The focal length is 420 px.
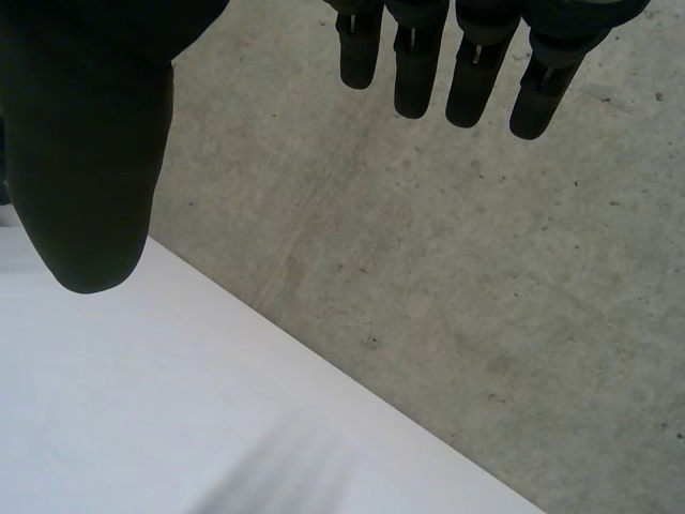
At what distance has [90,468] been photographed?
1.059ft

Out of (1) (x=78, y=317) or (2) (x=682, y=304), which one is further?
(2) (x=682, y=304)

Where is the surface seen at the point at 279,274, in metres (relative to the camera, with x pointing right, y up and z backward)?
(-0.104, -0.038, -0.748)

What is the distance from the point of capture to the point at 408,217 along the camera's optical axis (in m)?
0.678

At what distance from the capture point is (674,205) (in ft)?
1.880

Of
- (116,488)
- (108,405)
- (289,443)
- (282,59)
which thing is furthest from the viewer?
(282,59)

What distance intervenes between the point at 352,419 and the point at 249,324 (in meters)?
0.226

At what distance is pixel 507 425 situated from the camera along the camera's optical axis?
650 mm

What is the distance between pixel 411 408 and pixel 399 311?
0.162 meters

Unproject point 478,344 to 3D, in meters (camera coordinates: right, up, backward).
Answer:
(0.219, -0.142, -0.657)

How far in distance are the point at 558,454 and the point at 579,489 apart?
0.058 metres

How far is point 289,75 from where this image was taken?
28.47 inches

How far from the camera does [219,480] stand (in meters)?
0.375

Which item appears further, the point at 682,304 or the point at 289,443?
the point at 682,304

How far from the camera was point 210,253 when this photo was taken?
30.93 inches

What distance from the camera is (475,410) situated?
66.3 centimetres

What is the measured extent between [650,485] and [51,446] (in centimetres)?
74.5

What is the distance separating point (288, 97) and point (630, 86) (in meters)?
0.516

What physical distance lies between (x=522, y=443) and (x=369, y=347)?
27.6 cm

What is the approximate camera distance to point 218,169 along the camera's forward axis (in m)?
0.772

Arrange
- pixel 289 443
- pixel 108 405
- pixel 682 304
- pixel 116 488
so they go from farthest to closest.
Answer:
1. pixel 682 304
2. pixel 289 443
3. pixel 108 405
4. pixel 116 488

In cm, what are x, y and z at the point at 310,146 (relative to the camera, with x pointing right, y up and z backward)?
(-4.8, 18.3, -71.9)

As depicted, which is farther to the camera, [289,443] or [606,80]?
[606,80]
